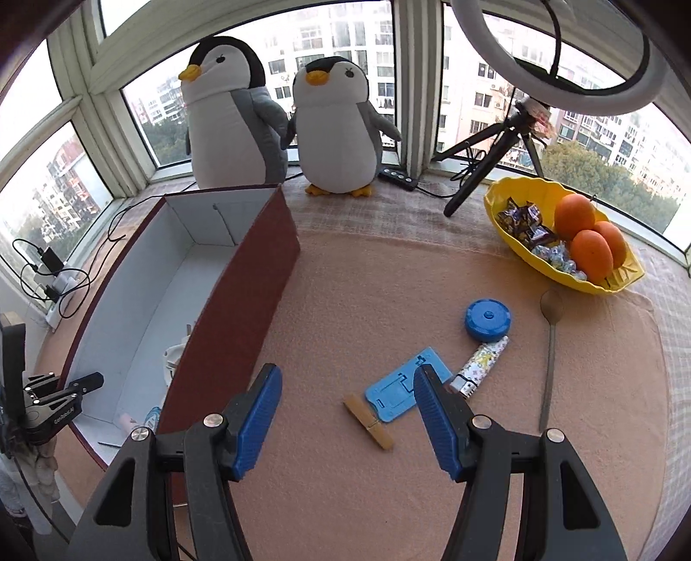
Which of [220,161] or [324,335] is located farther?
[220,161]

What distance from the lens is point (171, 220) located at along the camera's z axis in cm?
30.9

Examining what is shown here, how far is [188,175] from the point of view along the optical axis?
1.709ft

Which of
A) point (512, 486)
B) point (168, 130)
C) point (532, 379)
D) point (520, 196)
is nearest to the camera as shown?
point (512, 486)

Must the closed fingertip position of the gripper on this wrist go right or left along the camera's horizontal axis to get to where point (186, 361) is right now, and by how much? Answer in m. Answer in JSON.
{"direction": "left", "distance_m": 0.113}

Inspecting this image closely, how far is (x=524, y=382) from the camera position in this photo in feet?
0.727

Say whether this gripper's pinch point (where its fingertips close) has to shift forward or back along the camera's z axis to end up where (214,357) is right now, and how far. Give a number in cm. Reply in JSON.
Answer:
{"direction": "forward", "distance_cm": 6.1}

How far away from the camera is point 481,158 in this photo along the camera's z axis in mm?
313

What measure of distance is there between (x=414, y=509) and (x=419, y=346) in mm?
161

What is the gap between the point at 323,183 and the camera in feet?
1.236

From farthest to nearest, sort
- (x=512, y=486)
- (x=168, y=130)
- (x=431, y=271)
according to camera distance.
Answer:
(x=168, y=130)
(x=431, y=271)
(x=512, y=486)

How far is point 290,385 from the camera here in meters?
0.247

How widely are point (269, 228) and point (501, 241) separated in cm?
30.6

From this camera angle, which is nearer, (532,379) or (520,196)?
(532,379)

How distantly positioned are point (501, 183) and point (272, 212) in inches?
12.65

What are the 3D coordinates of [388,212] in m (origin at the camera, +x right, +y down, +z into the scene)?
(0.060, -0.126, 0.369)

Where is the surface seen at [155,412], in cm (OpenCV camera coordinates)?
(-21.1, 12.4, 21.8)

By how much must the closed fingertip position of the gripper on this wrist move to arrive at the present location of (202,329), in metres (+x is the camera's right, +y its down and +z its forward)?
(-0.107, -0.014, 0.045)

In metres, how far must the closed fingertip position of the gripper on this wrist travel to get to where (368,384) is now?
0.122

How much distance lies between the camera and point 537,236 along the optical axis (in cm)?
29.1

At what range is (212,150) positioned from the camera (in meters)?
0.336

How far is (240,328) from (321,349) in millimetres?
84

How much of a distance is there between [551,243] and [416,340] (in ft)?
0.892

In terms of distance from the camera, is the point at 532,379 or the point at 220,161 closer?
the point at 532,379

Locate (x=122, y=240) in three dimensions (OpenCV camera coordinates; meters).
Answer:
(-0.497, -0.133, 0.425)

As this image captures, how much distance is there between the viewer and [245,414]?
7.8 cm

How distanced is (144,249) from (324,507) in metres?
0.361
